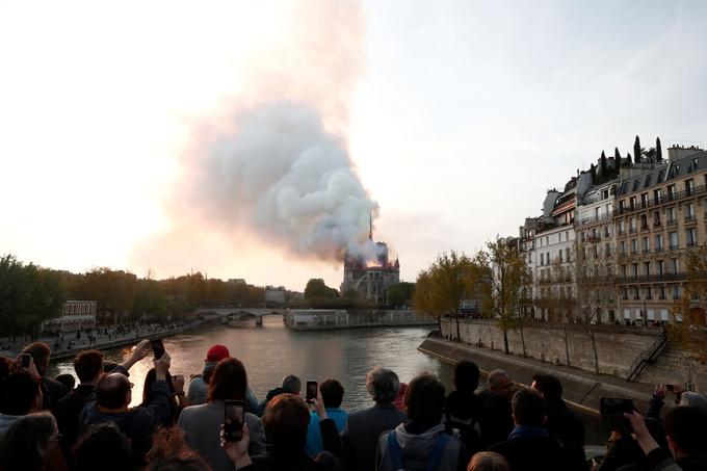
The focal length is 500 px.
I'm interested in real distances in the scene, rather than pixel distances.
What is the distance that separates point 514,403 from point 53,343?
2579 inches

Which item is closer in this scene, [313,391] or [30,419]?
[30,419]

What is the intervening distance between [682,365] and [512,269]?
20.1 m

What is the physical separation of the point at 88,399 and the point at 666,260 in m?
48.2

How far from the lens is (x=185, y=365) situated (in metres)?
49.2

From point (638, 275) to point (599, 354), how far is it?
14.0 metres

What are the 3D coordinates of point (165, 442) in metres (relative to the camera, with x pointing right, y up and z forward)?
(-1.15, -1.27, 3.05)

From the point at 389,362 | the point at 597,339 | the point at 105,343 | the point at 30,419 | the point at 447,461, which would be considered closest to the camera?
the point at 30,419

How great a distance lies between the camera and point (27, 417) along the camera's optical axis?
334cm

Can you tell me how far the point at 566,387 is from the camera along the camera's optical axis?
106 feet

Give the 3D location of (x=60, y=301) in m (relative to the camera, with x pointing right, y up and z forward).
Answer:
(-39.08, -8.75, 66.62)

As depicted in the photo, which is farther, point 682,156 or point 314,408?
point 682,156

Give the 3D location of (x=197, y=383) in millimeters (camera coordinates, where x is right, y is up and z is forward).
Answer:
(-2122, -2002, 6766)

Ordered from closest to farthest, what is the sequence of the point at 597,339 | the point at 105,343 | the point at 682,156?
1. the point at 597,339
2. the point at 682,156
3. the point at 105,343

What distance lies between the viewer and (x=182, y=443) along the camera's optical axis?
3.06 m

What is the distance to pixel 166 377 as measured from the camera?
5.80m

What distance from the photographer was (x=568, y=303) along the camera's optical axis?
40688mm

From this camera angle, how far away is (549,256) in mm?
63750

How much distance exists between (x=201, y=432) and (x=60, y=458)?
1.15 metres

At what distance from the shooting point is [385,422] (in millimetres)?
5090

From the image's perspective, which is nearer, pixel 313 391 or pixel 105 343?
pixel 313 391

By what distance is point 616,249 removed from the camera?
49.1m

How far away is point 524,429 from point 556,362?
39.8 meters
